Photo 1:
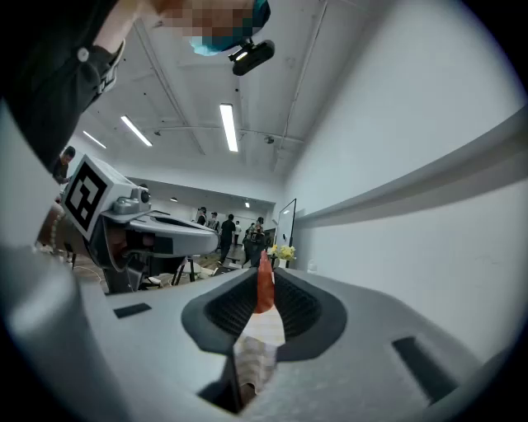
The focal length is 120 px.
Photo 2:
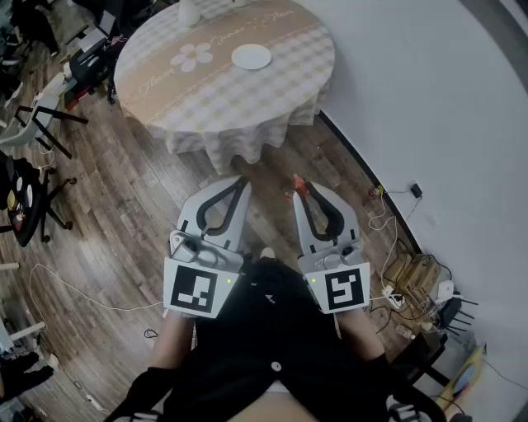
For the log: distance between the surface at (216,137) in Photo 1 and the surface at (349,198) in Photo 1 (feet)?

11.3 feet

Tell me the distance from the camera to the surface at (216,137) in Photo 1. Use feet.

9.7 feet

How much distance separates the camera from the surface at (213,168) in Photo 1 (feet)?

12.3 feet

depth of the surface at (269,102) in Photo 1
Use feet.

5.9 feet

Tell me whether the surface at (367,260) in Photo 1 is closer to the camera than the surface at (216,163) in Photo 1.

Yes

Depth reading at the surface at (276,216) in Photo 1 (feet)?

11.8 feet

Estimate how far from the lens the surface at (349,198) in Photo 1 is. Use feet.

2.8 feet

